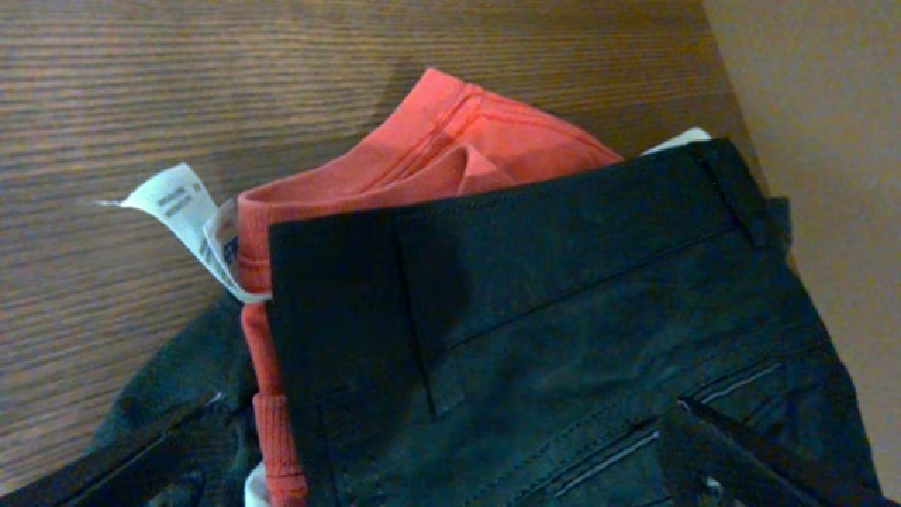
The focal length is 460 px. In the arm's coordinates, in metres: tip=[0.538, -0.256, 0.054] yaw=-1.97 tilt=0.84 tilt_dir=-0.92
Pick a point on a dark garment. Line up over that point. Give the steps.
Dark garment: pixel (501, 321)
Going straight down, the gripper lands at: (398, 412)
Offset right in the picture ≈ 0.034 m
Offset up in the picture ≈ 0.026 m
Picture right, in the arm's axes = (cos(yaw), sin(yaw)) = (cos(-1.97), sin(-1.97)) = (-0.389, -0.921)
Picture up, in the arm's axes = (-sin(yaw), cos(yaw)) = (0.921, -0.389)
Move = offset right × picture right + offset up × picture up = 0.034 × (-0.389, -0.921) + 0.026 × (0.921, -0.389) = (0.011, -0.041) m
New position = tip + move = (0.538, -0.256) + (0.011, -0.041) = (0.549, -0.297) m
Distance to move = √(0.011² + (-0.041)²) = 0.042 m
Lined up before moving (within 0.02 m)? 0.042 ≥ 0.02, so no
